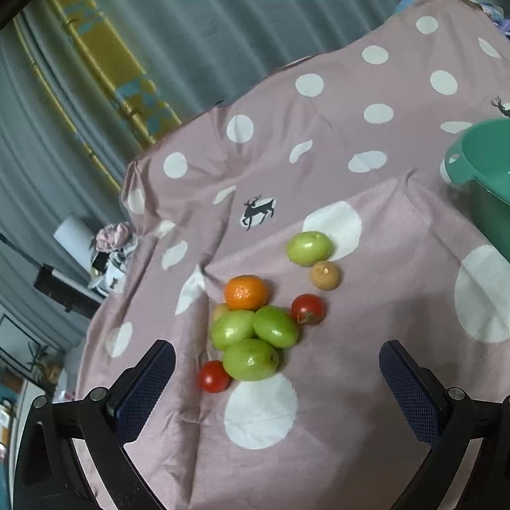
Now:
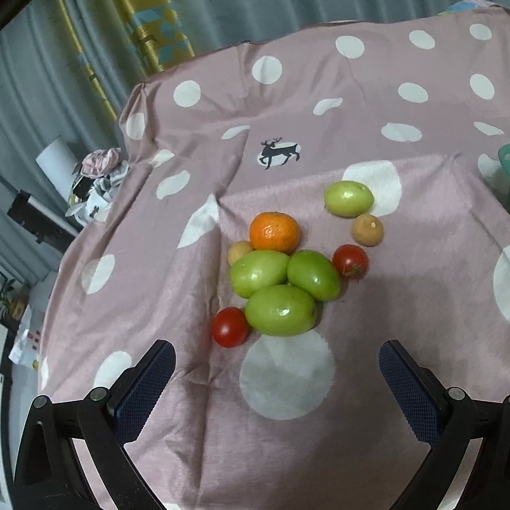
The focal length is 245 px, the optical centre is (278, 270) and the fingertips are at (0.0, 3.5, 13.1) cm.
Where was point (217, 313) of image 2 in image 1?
[203, 366]
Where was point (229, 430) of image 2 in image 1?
[214, 458]
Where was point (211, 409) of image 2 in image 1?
[201, 442]
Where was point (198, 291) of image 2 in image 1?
[188, 350]
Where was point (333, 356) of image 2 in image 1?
[296, 394]
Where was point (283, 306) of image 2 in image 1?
[248, 357]
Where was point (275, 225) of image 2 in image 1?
[241, 288]
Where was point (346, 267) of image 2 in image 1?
[300, 316]
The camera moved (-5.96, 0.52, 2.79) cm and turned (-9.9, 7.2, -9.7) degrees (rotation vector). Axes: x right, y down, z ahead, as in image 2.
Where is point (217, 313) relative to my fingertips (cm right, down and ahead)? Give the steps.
Same point in image 1: (203, 366)
Lens distortion: too large to triangulate
Depth by eye ≈ 19.1 cm
Right of the camera ≈ -4.9 cm
Down from the camera ≈ 3.5 cm
From the fingertips = (right, down, depth) − fingertips = (-4.9, 3.5, 19.1) − (0.0, 3.5, 13.1) = (-4.9, 0.0, 6.0) cm
If I closed now, would that point be between the fingertips? no
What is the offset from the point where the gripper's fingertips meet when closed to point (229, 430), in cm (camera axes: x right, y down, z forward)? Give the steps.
Same point in image 1: (214, 458)
Lens distortion: too large to triangulate
Depth by eye ≈ 13.6 cm
Right of the camera ≈ -3.2 cm
Down from the camera ≈ 10.7 cm
From the fingertips = (right, down, depth) − fingertips = (-3.2, 10.7, 13.6) − (0.0, 3.5, 13.1) = (-3.2, 7.2, 0.5) cm
If I closed now, would that point be between the fingertips? no
